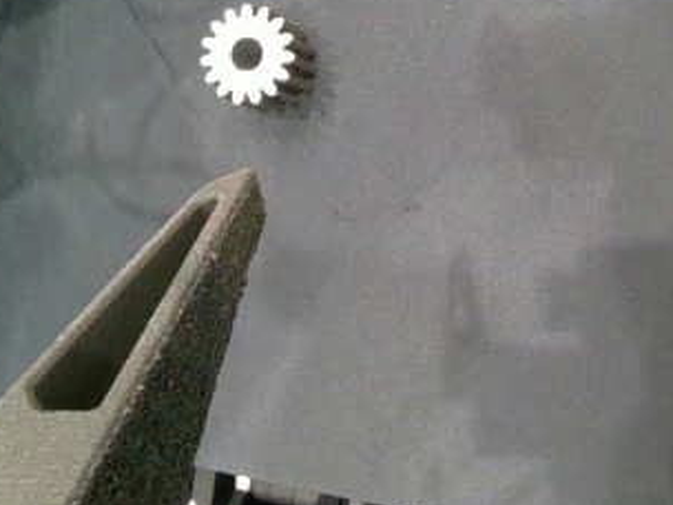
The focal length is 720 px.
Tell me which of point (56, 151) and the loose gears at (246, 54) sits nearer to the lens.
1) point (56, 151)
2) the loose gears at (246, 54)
2) the loose gears at (246, 54)
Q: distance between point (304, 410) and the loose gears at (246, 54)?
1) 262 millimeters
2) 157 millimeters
2) 157 millimeters
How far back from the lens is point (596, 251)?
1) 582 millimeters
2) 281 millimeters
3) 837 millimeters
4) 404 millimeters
2) 281 millimeters
